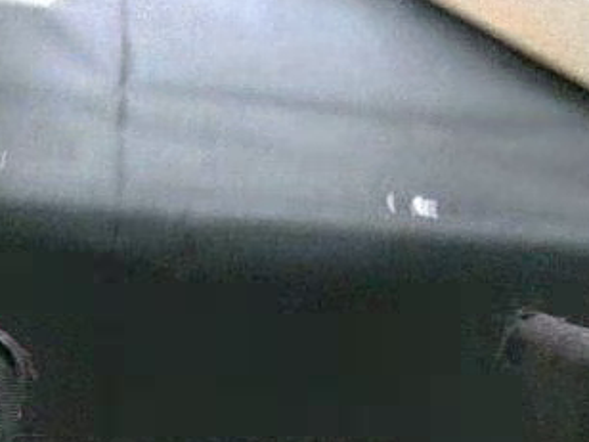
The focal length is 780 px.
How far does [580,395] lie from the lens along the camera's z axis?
0.090m

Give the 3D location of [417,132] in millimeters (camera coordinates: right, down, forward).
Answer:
(46, -33, 307)

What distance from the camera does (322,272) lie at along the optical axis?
0.842 ft

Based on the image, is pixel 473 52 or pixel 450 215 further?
pixel 473 52

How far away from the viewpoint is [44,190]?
0.243 m

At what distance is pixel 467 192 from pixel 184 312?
10.7 centimetres

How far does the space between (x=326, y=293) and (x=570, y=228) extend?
0.281ft

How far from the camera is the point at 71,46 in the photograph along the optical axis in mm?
314

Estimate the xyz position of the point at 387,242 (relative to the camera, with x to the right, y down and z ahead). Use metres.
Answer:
(0.029, 0.007, 0.257)

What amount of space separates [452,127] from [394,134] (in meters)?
0.027

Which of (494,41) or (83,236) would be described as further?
(494,41)

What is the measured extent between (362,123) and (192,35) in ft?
0.291

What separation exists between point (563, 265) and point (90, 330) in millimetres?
158

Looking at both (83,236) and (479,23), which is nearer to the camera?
(83,236)

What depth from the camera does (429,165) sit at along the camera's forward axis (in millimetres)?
291

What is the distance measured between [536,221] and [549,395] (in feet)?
0.606

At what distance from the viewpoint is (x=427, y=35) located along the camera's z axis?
38.5 centimetres

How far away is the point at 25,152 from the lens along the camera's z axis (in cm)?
25.5

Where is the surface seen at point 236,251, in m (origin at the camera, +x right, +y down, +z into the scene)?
(-0.019, 0.010, 0.251)

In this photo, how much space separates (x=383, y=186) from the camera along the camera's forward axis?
0.275 m

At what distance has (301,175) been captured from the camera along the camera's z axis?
27.2 cm
